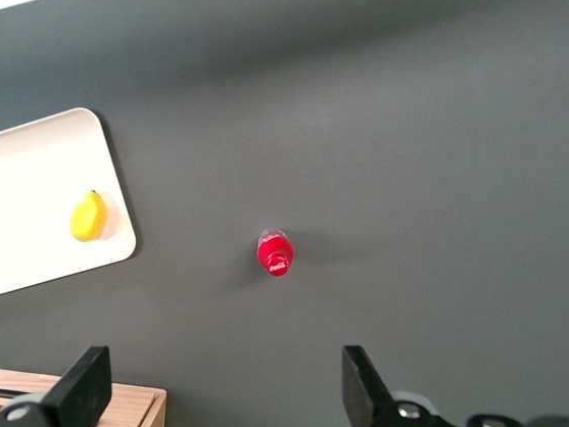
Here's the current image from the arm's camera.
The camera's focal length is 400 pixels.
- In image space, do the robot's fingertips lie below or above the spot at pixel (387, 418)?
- above
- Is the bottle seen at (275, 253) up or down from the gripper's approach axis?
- down
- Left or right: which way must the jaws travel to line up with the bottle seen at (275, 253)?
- right
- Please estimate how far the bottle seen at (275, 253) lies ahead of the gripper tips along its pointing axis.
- about 0.361 m
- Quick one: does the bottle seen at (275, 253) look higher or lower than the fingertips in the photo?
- higher
